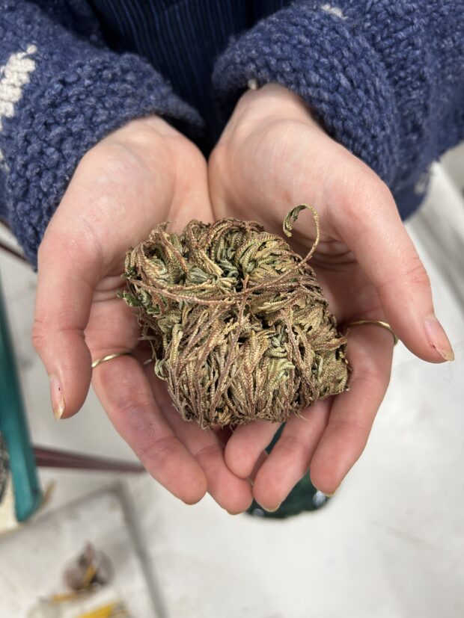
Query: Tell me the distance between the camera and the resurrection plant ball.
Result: 272 millimetres.
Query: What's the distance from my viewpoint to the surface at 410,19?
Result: 294 millimetres.
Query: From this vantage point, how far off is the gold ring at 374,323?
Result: 300 millimetres.
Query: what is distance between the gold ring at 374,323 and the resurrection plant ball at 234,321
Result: 58 millimetres.
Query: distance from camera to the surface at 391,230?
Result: 266 millimetres.
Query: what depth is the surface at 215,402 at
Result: 270 millimetres.
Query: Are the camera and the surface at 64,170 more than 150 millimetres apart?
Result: Yes.
